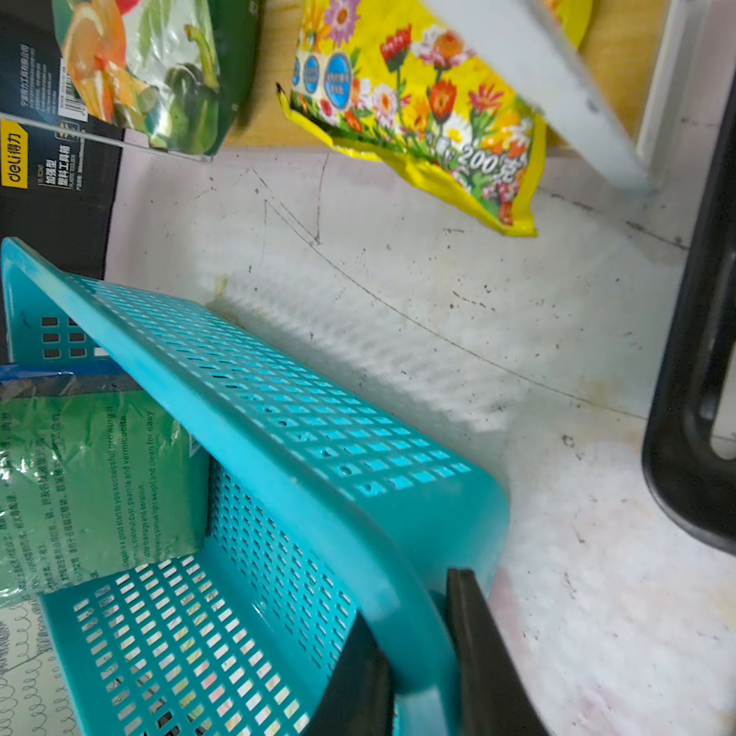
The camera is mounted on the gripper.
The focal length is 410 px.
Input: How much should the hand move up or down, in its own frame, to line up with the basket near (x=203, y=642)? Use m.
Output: Go 0.206 m down.
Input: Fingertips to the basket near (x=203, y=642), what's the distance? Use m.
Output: Distance from the fingertips to the basket near (x=203, y=642): 0.278 m.
